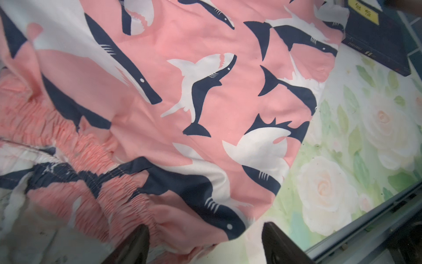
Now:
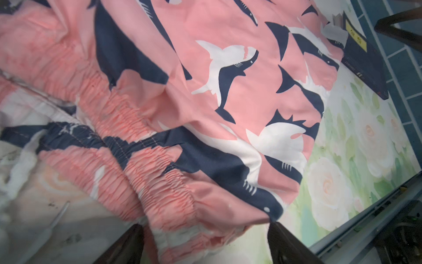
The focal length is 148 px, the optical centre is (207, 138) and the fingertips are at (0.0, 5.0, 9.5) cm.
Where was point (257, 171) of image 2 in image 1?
[226, 186]
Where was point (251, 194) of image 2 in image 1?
[213, 212]
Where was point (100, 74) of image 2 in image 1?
[66, 120]
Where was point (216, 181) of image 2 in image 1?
[184, 199]
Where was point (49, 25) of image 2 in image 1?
[20, 88]
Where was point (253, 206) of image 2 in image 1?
[212, 224]
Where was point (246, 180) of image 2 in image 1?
[210, 198]
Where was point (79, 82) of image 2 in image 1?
[50, 130]
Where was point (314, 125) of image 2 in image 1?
[302, 124]
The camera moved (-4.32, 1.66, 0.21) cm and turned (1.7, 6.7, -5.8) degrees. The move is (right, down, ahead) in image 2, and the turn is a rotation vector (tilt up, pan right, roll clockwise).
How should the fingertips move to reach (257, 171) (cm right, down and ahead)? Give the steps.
Match in image 1: (226, 186)
Lens distortion: small
Corrected for the turn = (226, 186) rotated by (-1.7, -6.7, 5.8) degrees = (204, 191)
Disparity in x = 204 - 257 = -53 px
Pixels from centre = 204 - 207 = -3 px
Depth = (focal length * move right - pixels from centre * move ahead) / disparity = (148 * (-4.32) - (-3) * 0.21) / (-53) = (-639.36 - (-0.63)) / (-53) = -638.73 / (-53) = 12.1 cm
Right of the camera ~ 4.1 cm
Down from the camera ~ 2.5 cm
From the fingertips = (right, down, depth) - fingertips = (4.1, 2.5, 12.1) - (0.0, 5.0, 9.5) = (4.1, -2.5, 2.6) cm
Is that point where the fingertips would close? no
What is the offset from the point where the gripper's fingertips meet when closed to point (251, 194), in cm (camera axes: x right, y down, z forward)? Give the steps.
Match in image 1: (213, 212)
Lens distortion: small
Corrected for the turn = (213, 212) rotated by (-1.7, -6.7, 5.8) degrees = (188, 217)
Disparity in x = 188 - 251 = -63 px
Pixels from centre = 188 - 207 = -19 px
Depth = (focal length * move right - pixels from centre * move ahead) / disparity = (148 * (-4.32) - (-19) * 0.21) / (-63) = (-639.36 - (-3.99)) / (-63) = -635.37 / (-63) = 10.1 cm
Right of the camera ~ 3.1 cm
Down from the camera ~ 3.6 cm
From the fingertips = (right, down, depth) - fingertips = (3.1, 3.6, 10.1) - (0.0, 5.0, 9.5) = (3.1, -1.4, 0.6) cm
Is that point where the fingertips would close? maybe
